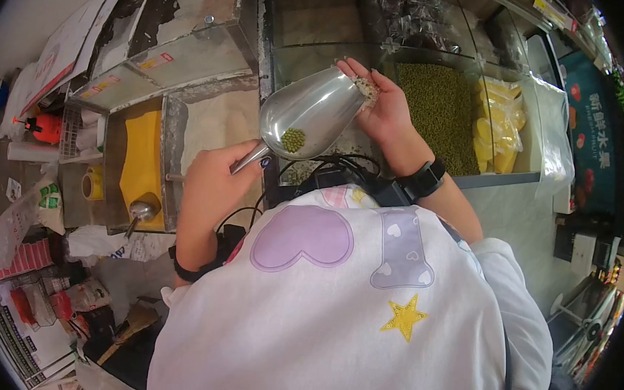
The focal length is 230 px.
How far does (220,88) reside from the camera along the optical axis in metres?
0.555

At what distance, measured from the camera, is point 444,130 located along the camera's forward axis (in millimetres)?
552

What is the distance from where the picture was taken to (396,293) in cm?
14.2

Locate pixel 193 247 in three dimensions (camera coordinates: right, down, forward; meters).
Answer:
(-0.134, 0.061, 0.231)

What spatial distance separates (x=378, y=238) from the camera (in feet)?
0.571

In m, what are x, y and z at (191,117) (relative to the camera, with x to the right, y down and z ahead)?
(-0.378, -0.242, 0.617)

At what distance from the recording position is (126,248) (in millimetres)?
1084

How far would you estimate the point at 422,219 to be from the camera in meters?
0.180

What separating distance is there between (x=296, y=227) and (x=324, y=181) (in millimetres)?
160

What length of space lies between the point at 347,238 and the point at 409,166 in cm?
15.7

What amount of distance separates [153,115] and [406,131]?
780 mm

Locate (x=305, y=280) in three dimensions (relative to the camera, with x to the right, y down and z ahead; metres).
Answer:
(-0.004, 0.063, 0.160)

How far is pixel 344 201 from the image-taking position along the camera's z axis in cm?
24.1

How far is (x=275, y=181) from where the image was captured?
1.554 ft

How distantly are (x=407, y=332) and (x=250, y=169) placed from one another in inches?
8.61

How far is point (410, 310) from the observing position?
137 mm

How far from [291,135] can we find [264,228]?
153mm

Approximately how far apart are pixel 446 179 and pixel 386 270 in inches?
7.40
